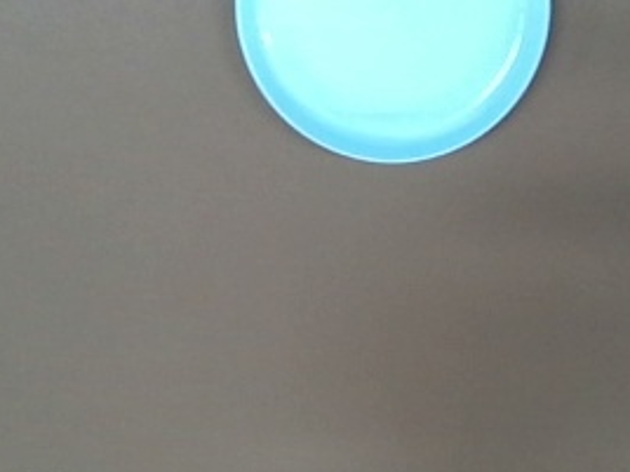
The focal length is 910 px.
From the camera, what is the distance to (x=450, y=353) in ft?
2.012

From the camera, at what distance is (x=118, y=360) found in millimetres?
640

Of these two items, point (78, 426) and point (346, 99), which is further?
point (78, 426)

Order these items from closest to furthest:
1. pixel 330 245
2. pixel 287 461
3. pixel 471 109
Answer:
pixel 471 109
pixel 330 245
pixel 287 461

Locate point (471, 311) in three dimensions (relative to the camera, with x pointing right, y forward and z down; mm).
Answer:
(105, 603, 50)

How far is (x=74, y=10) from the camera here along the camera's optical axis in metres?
0.571

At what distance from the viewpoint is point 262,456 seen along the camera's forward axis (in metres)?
0.651

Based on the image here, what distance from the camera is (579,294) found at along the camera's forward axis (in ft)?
1.941

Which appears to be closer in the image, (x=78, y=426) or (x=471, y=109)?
(x=471, y=109)

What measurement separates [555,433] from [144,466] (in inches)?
11.40

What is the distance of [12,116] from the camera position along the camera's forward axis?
23.45 inches

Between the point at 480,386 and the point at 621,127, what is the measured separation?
0.648 ft

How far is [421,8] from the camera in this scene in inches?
21.31

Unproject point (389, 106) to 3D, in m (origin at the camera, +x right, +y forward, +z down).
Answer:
(0.047, 0.561, -0.080)

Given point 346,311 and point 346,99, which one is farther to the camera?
point 346,311

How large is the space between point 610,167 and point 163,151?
285 mm

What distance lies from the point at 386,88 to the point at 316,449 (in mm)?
259

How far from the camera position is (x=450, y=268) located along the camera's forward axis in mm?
595

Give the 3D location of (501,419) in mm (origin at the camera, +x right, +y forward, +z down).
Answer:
(129, 624, 126)

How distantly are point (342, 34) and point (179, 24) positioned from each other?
101 millimetres

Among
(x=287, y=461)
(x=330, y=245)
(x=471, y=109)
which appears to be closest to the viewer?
(x=471, y=109)

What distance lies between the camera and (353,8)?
0.545 meters

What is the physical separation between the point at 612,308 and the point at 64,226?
36.5 cm
